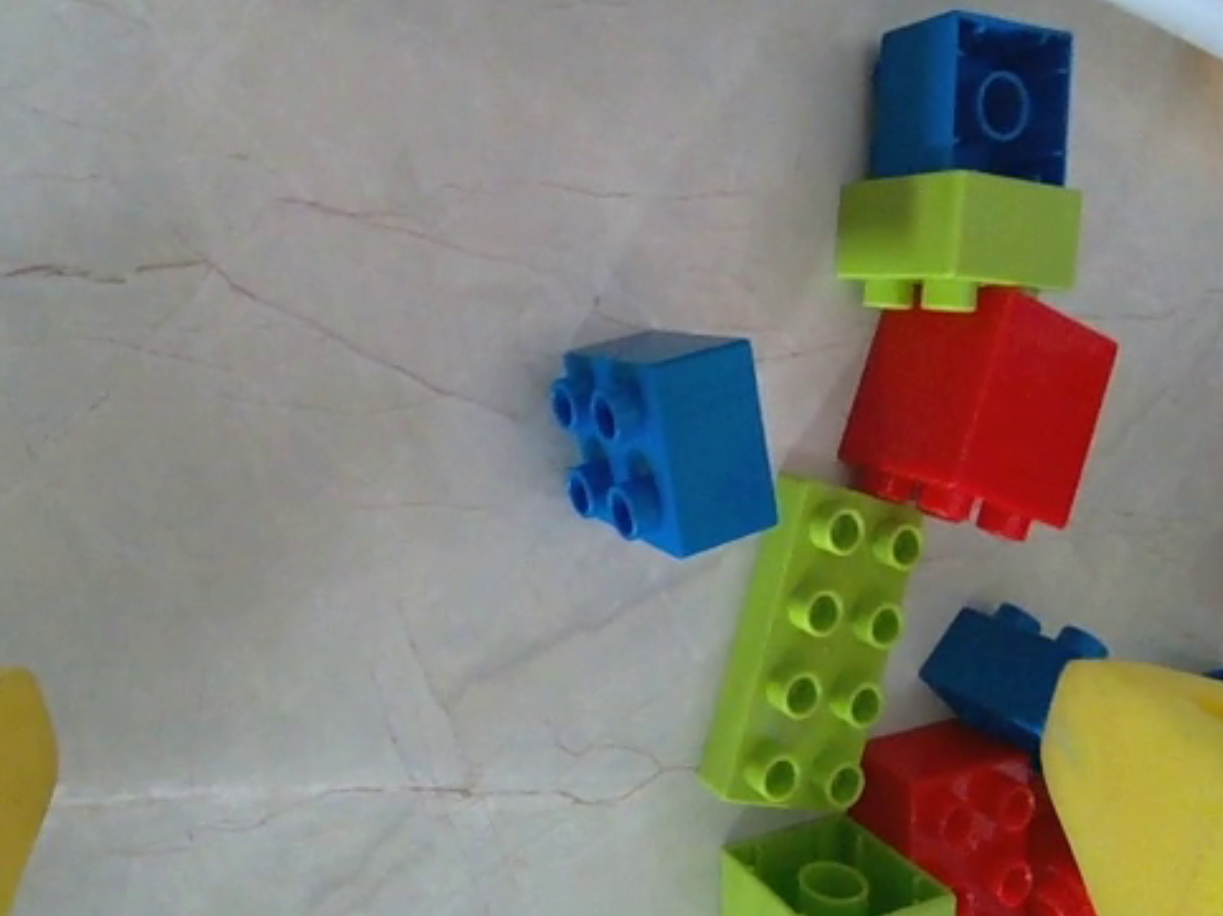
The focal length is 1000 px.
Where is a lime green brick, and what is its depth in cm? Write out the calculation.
Pixel: (820, 622)
Edges: (774, 806), (853, 494)
Apparent size = √((853 − 774)² + (806 − 494)²) = 322 px
Real size ≈ 6.1 cm
Distance from the camera = focal length × real size ÷ apparent size = 1000 × 6.1 ÷ 322 = 18.9 cm
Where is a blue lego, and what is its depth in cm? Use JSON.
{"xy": [658, 407], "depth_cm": 15.3}
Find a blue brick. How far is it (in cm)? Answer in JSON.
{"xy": [995, 668], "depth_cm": 20.6}
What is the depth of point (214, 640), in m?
0.16
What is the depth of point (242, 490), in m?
0.16
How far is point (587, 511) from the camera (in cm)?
17.2
